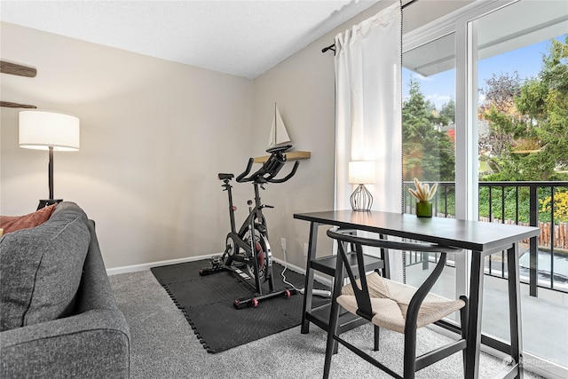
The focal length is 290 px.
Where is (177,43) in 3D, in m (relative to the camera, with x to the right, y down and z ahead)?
(-1.15, -1.56, 3.10)

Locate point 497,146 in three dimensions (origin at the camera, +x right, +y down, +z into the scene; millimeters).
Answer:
(1353, -270, 1831)

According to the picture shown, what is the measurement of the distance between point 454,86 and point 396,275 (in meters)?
1.39

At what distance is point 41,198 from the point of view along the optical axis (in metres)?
2.87

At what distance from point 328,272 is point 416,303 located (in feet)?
2.45

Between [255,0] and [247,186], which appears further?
[247,186]

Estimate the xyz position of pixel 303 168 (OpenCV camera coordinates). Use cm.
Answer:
(22, -23, 315)

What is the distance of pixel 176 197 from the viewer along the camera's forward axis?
359cm

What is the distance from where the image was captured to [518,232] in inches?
49.6

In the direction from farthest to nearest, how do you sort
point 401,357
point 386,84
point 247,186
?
point 247,186, point 386,84, point 401,357

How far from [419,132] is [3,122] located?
146 inches

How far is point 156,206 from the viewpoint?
3463mm

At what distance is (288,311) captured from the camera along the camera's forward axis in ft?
7.40

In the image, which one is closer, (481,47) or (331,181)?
(481,47)

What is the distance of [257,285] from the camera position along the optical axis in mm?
2545

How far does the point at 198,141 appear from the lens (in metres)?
3.72

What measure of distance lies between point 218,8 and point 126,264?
9.21ft

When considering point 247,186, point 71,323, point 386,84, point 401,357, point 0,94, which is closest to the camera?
point 71,323

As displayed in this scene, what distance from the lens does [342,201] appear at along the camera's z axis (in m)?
2.50

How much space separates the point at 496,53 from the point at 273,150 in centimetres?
163

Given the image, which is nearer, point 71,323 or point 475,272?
point 71,323

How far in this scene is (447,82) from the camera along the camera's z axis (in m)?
2.04

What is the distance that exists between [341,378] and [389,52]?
7.13 feet
